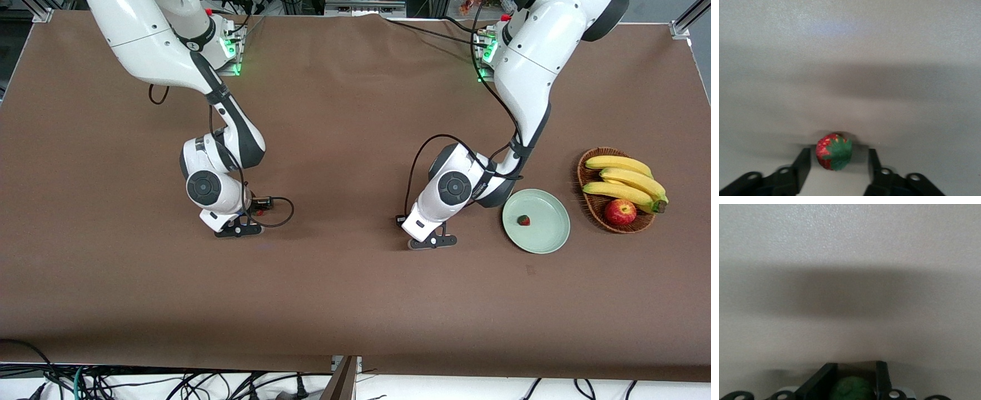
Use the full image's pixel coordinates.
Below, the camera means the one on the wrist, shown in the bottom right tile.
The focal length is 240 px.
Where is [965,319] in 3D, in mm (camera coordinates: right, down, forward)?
(73, 11, 150)

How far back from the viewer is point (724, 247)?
13.7 centimetres

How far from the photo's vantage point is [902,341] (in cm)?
15.2

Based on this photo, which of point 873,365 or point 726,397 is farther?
point 873,365

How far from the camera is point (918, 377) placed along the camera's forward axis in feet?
0.516

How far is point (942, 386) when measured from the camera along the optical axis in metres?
0.159

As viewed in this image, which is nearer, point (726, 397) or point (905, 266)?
point (726, 397)

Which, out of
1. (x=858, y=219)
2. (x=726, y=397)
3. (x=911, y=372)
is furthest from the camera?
(x=911, y=372)

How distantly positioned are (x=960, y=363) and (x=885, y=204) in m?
0.111

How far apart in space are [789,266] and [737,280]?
3.1 centimetres

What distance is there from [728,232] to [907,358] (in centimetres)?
12.9

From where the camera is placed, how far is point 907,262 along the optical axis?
5.55 inches

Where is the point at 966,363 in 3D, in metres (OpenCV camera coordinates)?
(0.077, 0.041, 0.156)

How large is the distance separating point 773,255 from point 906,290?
8.0cm

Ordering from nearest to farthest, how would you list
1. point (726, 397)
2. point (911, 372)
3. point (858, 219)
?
point (726, 397) → point (858, 219) → point (911, 372)

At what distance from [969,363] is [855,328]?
0.080 m

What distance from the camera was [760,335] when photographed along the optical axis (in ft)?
0.488

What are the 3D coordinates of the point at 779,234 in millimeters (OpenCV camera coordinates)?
(-40, -38, 136)

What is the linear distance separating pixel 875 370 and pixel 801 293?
0.066m

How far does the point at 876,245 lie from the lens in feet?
0.454

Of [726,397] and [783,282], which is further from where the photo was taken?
[783,282]

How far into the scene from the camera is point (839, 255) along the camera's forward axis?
0.139 m

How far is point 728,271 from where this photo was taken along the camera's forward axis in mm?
140
